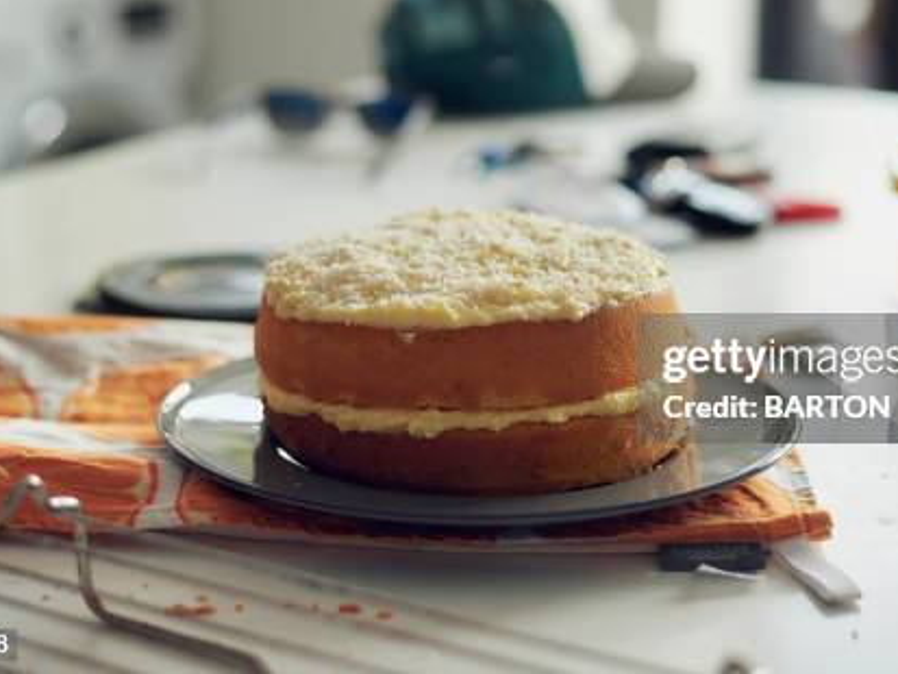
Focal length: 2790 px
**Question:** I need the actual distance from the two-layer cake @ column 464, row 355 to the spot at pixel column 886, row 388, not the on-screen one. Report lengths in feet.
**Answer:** 1.1ft.

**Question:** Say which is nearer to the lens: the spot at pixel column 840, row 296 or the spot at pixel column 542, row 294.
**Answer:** The spot at pixel column 542, row 294.

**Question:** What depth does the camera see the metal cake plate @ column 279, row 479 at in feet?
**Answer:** 4.5ft.

